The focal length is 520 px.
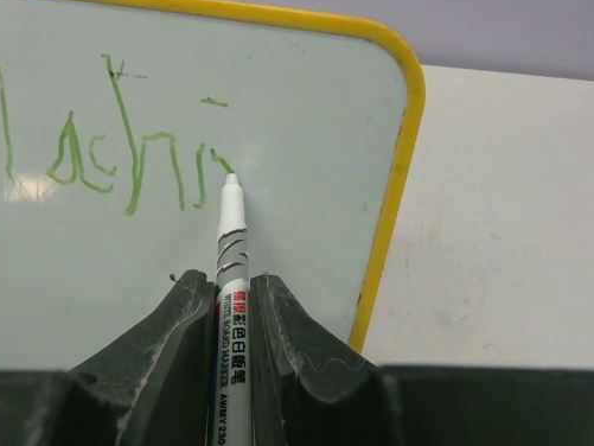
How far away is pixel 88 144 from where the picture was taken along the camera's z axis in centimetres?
18.9

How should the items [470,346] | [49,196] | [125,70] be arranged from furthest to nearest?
[470,346] > [49,196] > [125,70]

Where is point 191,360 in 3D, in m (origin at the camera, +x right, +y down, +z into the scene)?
(-0.018, 0.023, 0.086)

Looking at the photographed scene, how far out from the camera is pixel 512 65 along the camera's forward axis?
0.617 metres

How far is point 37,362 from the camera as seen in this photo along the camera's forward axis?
234 millimetres

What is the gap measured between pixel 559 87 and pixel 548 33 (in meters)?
0.061

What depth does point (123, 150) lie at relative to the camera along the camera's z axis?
18.7 centimetres

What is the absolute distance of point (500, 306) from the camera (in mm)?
426

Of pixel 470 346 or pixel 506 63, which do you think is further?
pixel 506 63

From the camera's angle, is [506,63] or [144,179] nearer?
[144,179]

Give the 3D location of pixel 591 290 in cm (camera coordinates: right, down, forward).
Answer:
(23.9, 5.5, 44.7)

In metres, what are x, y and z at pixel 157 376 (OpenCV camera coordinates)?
(-0.020, 0.022, 0.072)

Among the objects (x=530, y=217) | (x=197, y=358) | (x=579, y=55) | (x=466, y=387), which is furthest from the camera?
(x=579, y=55)

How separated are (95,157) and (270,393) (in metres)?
0.147

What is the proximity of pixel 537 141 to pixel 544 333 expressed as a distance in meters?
0.219

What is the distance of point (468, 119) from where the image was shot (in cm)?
55.5

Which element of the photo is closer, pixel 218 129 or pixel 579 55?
pixel 218 129

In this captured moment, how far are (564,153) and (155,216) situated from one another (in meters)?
0.475

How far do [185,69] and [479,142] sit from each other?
0.425 meters

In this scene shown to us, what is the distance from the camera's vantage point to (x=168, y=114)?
0.180 metres

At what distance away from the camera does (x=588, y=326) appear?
1.394 ft

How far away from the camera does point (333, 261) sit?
0.621 feet

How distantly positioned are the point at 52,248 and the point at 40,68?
7.4 cm
